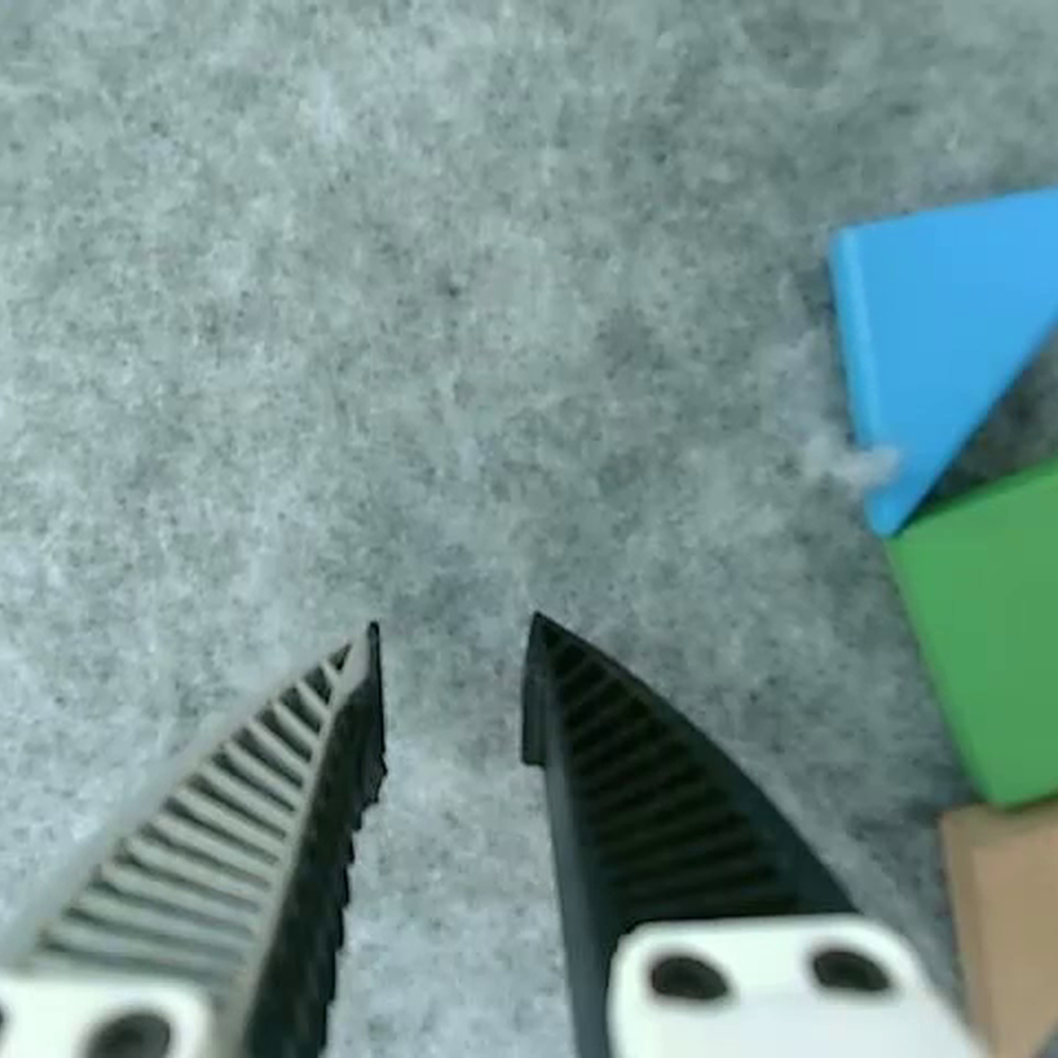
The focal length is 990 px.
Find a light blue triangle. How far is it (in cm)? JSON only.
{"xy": [946, 331], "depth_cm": 10.7}
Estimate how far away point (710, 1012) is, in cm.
7.2
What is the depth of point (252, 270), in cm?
12.3
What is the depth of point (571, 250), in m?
0.119
